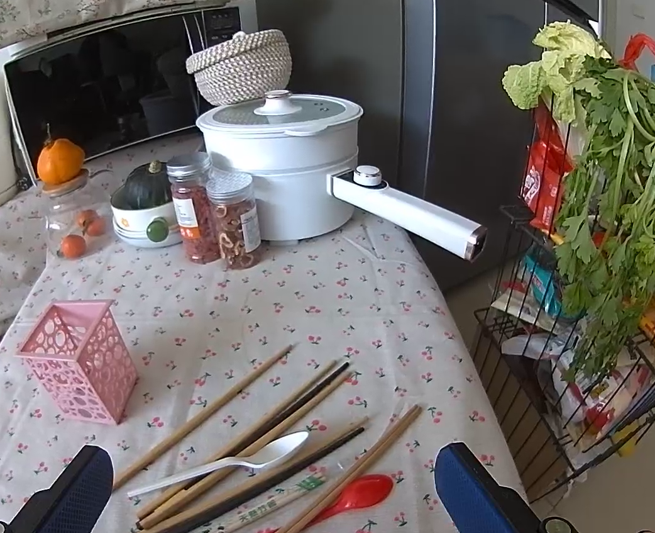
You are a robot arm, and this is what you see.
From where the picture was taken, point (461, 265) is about 90.5 cm away.
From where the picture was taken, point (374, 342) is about 40.5 cm away.
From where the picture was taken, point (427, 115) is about 61.9 cm away.
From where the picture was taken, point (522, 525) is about 6.3 cm away.
